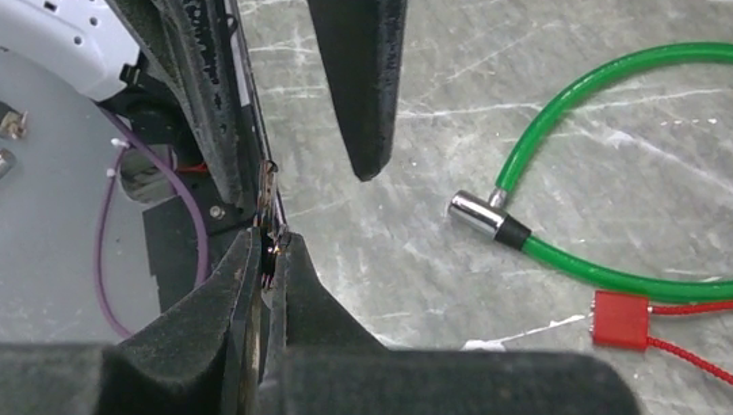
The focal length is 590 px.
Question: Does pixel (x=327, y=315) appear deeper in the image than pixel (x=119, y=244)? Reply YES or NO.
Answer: NO

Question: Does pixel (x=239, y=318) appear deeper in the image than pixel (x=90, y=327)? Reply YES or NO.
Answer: NO

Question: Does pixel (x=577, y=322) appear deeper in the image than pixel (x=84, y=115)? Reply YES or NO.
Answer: NO

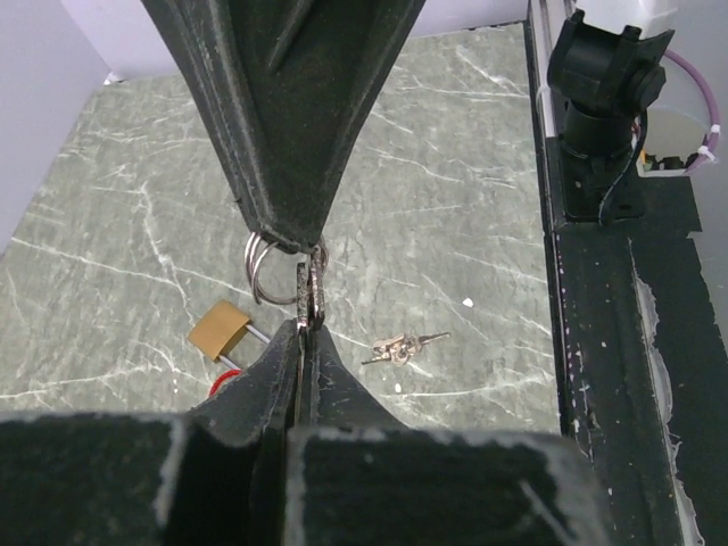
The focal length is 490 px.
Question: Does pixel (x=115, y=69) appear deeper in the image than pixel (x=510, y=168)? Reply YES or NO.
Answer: YES

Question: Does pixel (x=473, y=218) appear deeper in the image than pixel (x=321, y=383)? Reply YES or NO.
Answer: YES

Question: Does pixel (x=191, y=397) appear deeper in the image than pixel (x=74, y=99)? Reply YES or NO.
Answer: NO

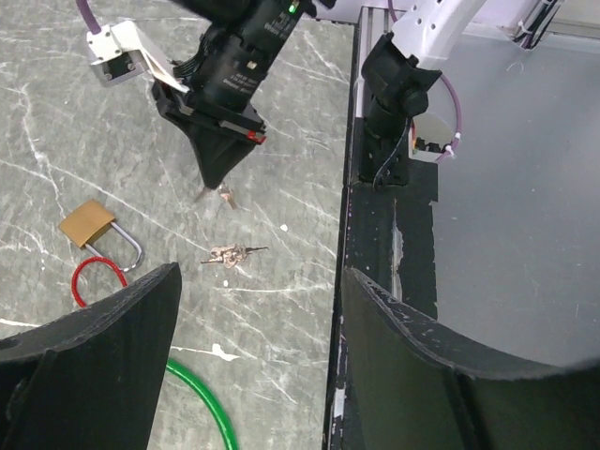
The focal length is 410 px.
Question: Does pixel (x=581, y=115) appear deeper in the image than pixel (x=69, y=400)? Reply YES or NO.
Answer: YES

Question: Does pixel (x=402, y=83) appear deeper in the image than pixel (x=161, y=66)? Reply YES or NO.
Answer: YES

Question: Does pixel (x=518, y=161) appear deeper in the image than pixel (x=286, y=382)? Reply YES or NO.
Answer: YES

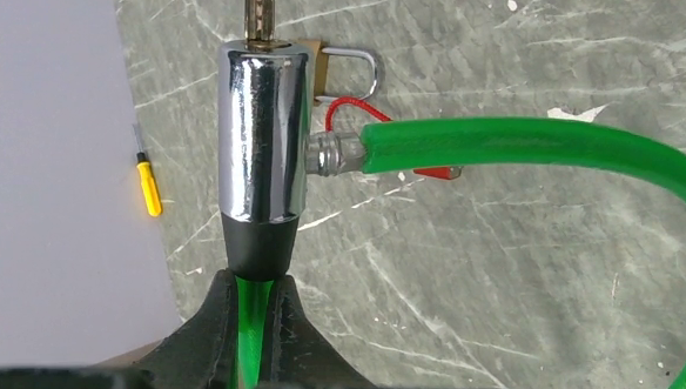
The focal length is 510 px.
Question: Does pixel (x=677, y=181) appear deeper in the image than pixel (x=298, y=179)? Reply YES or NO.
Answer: YES

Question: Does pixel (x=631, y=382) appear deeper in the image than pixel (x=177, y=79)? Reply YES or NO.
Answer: NO

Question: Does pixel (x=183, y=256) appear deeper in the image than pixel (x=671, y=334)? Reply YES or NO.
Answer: YES

